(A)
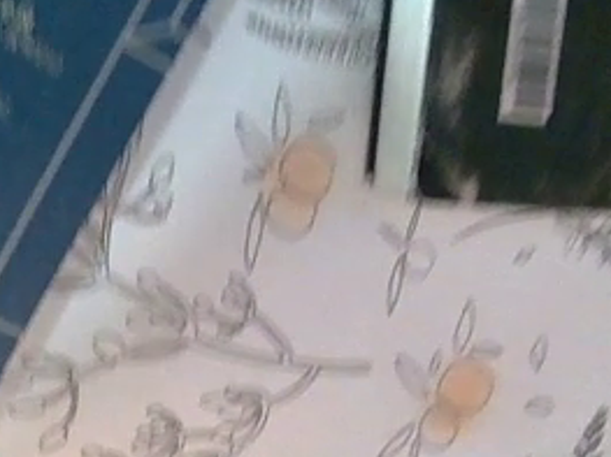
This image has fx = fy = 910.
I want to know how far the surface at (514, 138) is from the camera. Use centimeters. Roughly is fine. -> 16 centimeters.
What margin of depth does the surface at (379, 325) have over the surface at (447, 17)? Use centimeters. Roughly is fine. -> 3 centimeters.
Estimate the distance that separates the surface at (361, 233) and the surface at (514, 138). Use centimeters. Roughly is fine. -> 3 centimeters.
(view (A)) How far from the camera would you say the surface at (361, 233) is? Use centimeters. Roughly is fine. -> 17 centimeters.
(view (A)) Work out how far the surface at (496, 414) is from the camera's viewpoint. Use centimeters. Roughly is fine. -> 19 centimeters.
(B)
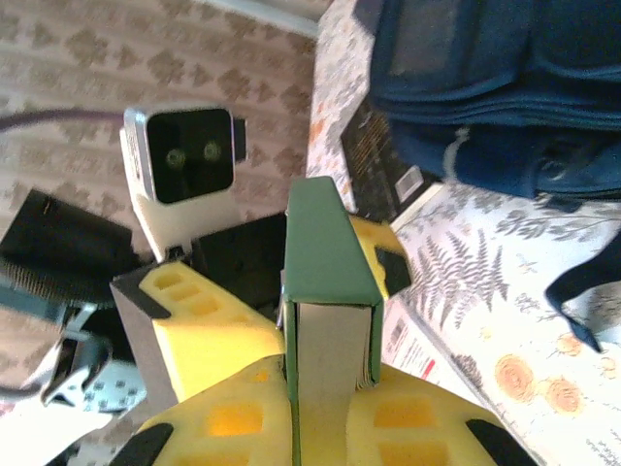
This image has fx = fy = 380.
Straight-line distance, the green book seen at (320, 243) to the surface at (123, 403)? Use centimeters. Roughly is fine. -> 25 centimeters.
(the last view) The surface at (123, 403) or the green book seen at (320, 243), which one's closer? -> The green book seen at (320, 243).
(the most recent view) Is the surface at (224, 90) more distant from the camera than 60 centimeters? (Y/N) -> Y.
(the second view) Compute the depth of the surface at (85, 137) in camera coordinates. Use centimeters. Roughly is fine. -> 68 centimeters.
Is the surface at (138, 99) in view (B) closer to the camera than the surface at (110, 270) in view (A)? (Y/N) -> N.
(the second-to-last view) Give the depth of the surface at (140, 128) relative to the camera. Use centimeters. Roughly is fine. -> 15 centimeters.
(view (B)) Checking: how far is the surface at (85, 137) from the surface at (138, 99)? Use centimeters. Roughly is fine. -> 12 centimeters.
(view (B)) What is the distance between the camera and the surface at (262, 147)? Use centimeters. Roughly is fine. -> 82 centimeters.
